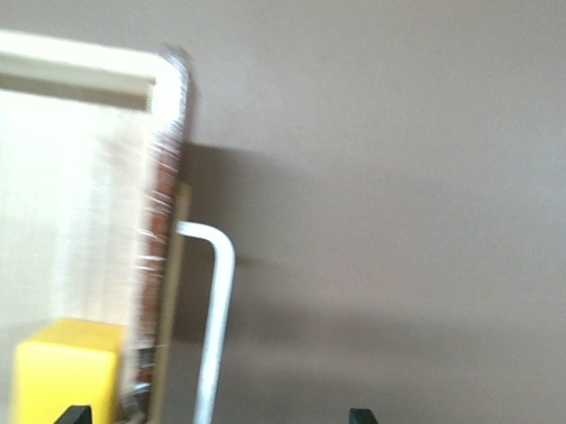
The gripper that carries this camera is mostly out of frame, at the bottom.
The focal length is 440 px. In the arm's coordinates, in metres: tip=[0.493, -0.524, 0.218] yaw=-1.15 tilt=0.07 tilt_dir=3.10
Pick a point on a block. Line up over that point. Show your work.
Block: at (64, 363)
Going straight down, the gripper lands at: (245, 285)
Error right in the image ≈ -0.089 m
Error up in the image ≈ -0.004 m
Image right, in the arm's axes = (cos(yaw), sin(yaw)) = (cos(-1.15), sin(-1.15)) = (0.408, -0.913)
Image up, in the arm's axes = (-sin(yaw), cos(yaw)) = (0.913, 0.408)
Move = error right · image right + error up · image up = -0.089 · (0.408, -0.913) + (-0.004) · (0.913, 0.408) = (-0.040, 0.080) m
Goal = tip + move = (0.493, -0.524) + (-0.040, 0.080) = (0.453, -0.444) m
Length of the move = √((-0.040)² + 0.080²) = 0.089 m
Lined up already (within 0.02 m)? 0.089 ≥ 0.02, so no
